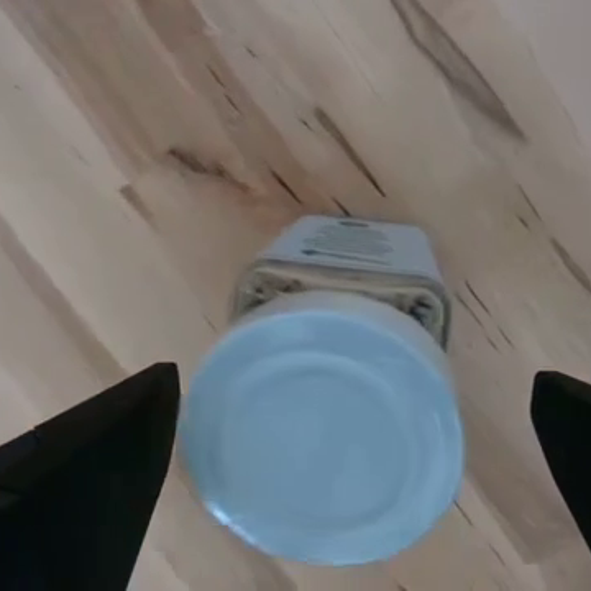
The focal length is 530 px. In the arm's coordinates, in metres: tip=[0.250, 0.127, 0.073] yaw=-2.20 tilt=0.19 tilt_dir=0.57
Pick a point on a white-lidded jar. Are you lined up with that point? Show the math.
White-lidded jar: pixel (324, 422)
Going straight down, the gripper lands at: (361, 390)
Gap right in the picture ≈ -0.004 m
Gap up in the picture ≈ 0.008 m, ignoring height (the point only appears below the landing spot because of the viewpoint)
Picture right, in the arm's axes = (cos(yaw), sin(yaw)) = (cos(-2.20), sin(-2.20)) = (-0.589, -0.808)
Picture up, in the arm's axes = (-sin(yaw), cos(yaw)) = (0.808, -0.589)
Move = gap right × picture right + gap up × picture up = -0.004 × (-0.589, -0.808) + 0.008 × (0.808, -0.589) = (0.009, -0.001) m
Goal = tip + move = (0.250, 0.127) + (0.009, -0.001) = (0.259, 0.126) m
Distance to move = √(0.009² + (-0.001)²) = 0.009 m
Lined up (within 0.02 m)? 0.009 < 0.02, so yes
